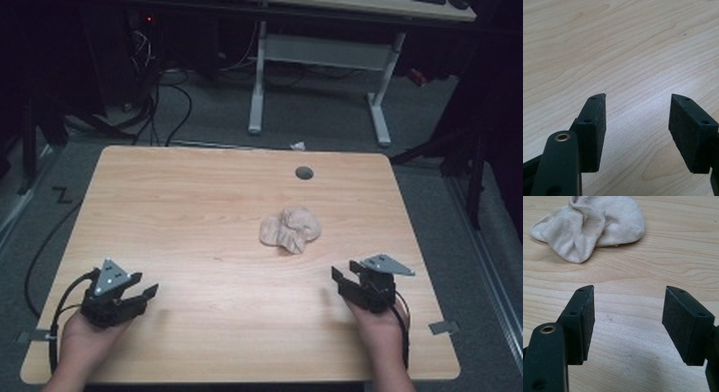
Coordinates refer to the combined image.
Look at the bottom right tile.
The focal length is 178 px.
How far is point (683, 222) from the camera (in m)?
0.227
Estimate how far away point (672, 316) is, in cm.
9.0
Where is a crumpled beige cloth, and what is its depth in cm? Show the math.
Pixel: (591, 227)
Edges: (544, 242), (637, 205)
Size in the image = sqrt((637 - 544)^2 + (242 - 205)^2) = 100 px
Physical size ≈ 11.4 cm
Distance from the camera = focal length * physical size / size in the image = 178 * 11.4 / 100 = 20.3 cm
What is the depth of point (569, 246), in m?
0.189
